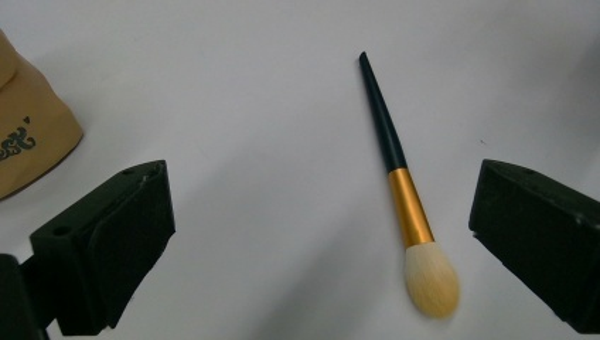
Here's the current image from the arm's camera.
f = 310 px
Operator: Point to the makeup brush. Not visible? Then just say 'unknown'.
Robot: x=405, y=206
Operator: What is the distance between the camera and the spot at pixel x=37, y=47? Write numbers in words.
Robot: nine inches
